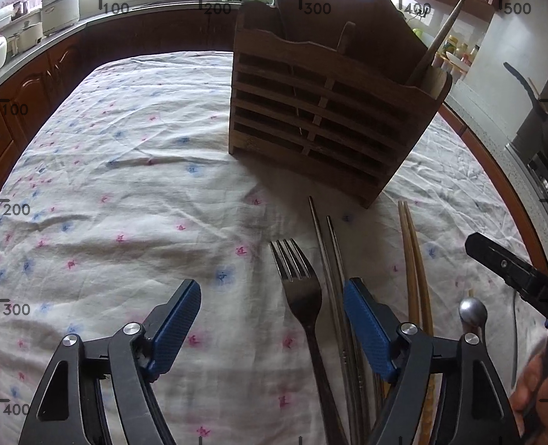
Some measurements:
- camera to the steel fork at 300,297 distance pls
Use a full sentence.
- Relative to the camera, the steel fork at 300,297 sits at a depth of 5.8 inches.
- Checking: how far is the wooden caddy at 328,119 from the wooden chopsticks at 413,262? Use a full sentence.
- The wooden caddy at 328,119 and the wooden chopsticks at 413,262 sit about 5.5 inches from each other.
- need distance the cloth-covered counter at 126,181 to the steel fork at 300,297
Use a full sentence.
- Measured point to point, the cloth-covered counter at 126,181 and the steel fork at 300,297 are 6.5 inches apart.
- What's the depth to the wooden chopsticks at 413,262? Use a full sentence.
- The wooden chopsticks at 413,262 sits 7.1 inches from the camera.
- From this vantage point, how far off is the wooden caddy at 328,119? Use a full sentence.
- In this image, the depth of the wooden caddy at 328,119 is roughly 6.3 inches.
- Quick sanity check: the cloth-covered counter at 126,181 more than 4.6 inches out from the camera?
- yep
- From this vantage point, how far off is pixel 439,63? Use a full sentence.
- Pixel 439,63 sits 28.4 inches from the camera.
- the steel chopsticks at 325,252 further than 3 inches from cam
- yep
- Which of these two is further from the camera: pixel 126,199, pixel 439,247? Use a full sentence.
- Seen from the camera, of pixel 126,199 and pixel 439,247 the further one is pixel 439,247.
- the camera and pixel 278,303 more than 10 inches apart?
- nope
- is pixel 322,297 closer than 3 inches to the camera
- nope
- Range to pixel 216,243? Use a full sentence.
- Pixel 216,243 appears at a camera distance of 6.2 inches.
